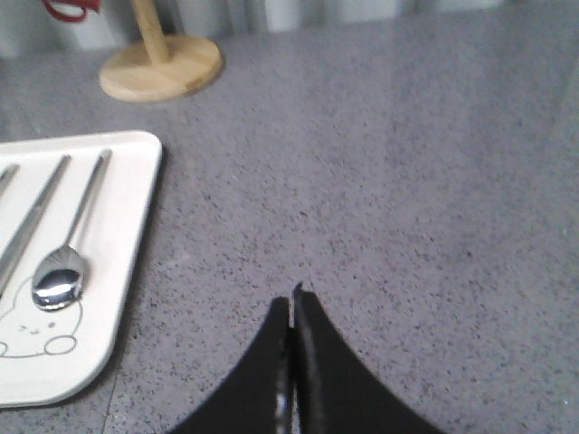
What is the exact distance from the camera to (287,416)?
0.213 feet

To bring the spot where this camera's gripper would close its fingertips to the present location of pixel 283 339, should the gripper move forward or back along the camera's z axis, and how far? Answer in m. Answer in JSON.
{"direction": "back", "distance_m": 0.027}

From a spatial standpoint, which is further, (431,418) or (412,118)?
(412,118)

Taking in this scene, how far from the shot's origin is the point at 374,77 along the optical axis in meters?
0.51

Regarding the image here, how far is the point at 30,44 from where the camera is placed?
63.5 cm

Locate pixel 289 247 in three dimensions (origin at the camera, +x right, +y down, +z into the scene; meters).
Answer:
(0.002, 0.031, 0.335)

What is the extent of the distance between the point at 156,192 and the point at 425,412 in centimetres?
27.4

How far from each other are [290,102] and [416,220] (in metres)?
0.21

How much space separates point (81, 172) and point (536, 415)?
40.0 cm

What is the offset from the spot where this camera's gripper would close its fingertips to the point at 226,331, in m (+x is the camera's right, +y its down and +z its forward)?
(-0.042, 0.048, 0.171)

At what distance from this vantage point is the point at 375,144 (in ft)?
1.38

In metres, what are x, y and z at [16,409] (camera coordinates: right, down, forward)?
(-0.158, 0.119, 0.262)

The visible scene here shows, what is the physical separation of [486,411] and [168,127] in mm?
378

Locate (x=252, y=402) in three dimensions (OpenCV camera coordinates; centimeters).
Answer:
(-0.5, 3.0, 6.9)

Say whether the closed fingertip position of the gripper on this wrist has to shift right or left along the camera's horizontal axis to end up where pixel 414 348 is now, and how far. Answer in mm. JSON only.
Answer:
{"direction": "right", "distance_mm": 74}

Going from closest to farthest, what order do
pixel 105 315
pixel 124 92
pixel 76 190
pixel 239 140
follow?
pixel 105 315 → pixel 76 190 → pixel 239 140 → pixel 124 92

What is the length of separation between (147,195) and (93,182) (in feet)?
0.23

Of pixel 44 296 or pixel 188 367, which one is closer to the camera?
pixel 188 367

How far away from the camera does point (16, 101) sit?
53.8cm

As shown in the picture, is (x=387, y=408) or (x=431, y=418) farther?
(x=431, y=418)

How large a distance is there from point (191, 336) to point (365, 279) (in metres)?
0.12

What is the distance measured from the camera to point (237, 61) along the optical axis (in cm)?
56.5

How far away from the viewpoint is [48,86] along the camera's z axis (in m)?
0.56

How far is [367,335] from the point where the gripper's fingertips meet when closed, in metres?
0.17

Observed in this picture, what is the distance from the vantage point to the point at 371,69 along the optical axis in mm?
523

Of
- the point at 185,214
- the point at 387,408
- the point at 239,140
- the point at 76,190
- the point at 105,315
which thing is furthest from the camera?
the point at 239,140

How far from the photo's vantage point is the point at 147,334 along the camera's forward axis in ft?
0.95
